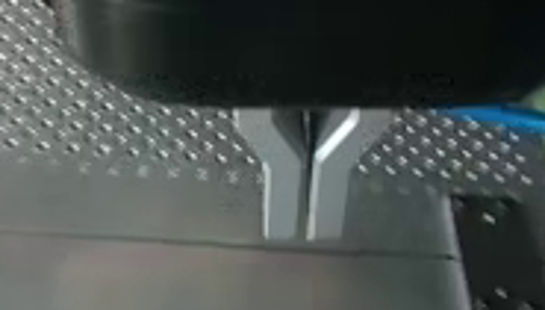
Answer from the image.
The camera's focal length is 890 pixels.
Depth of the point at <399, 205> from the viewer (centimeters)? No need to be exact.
62 centimeters.
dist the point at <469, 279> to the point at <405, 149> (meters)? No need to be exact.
0.11 meters.
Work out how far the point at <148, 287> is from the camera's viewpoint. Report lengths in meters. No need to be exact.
0.54 meters.
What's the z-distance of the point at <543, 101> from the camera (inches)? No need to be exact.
28 inches.
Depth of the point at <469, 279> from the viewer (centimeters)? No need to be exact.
58 centimeters.
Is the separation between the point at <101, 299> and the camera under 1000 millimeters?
Yes.
